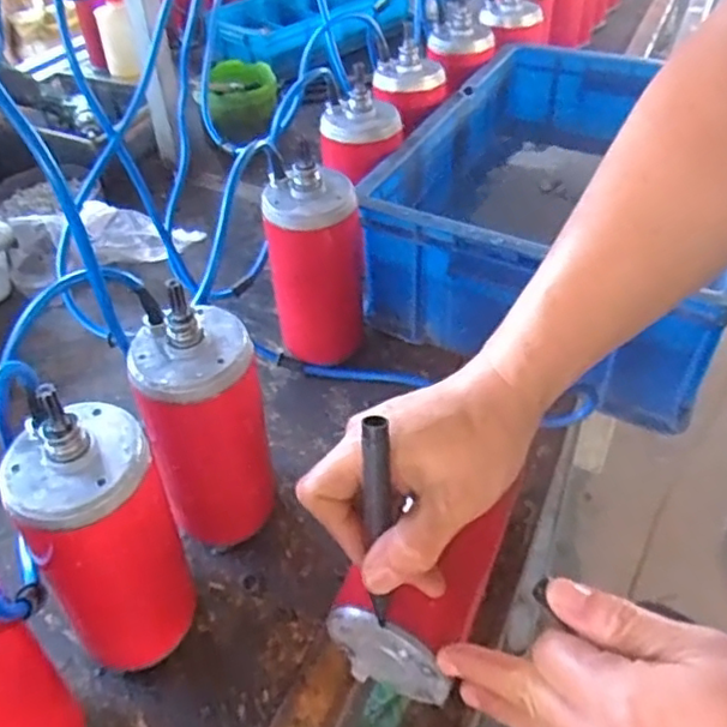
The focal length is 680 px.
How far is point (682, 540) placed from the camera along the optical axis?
1291 millimetres

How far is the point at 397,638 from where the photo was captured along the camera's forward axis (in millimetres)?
397

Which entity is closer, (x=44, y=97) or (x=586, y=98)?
(x=586, y=98)

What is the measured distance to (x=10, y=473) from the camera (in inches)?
13.79

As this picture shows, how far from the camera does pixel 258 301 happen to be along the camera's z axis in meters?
0.686

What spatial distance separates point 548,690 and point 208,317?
0.264m

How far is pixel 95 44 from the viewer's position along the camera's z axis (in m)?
0.995

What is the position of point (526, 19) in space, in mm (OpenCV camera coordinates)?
(195, -413, 784)

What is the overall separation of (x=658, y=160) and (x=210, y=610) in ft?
1.284

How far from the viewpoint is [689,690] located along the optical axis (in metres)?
0.300

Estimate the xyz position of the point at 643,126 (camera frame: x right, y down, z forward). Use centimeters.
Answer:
(14.9, -12.8, 36.4)

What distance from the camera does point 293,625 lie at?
1.553 feet

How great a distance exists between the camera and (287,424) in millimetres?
587

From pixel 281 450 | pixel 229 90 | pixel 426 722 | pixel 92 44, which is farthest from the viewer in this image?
pixel 92 44

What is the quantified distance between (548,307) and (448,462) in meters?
0.100

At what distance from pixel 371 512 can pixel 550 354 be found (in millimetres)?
126

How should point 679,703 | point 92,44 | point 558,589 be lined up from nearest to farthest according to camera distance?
point 679,703 < point 558,589 < point 92,44

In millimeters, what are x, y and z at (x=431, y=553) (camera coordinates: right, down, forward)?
(32, 90, 356)

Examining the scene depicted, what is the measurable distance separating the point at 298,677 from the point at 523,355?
24.6 centimetres

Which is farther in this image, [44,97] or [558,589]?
[44,97]

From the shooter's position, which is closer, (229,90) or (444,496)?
(444,496)

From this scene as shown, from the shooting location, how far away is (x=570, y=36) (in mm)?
1016

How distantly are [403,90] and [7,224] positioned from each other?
43.2 cm
